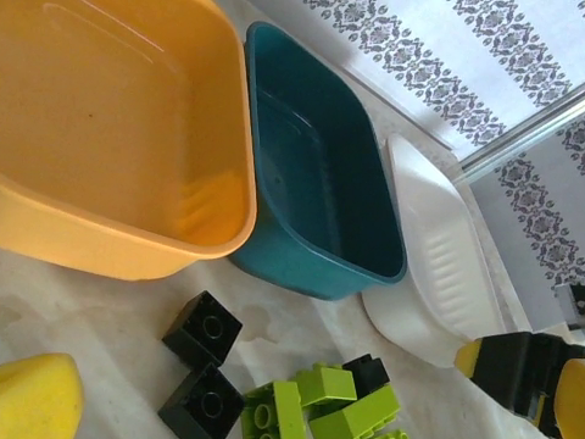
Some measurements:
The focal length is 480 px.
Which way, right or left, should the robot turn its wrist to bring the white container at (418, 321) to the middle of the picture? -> right
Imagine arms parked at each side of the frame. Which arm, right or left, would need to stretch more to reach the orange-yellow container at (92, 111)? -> right
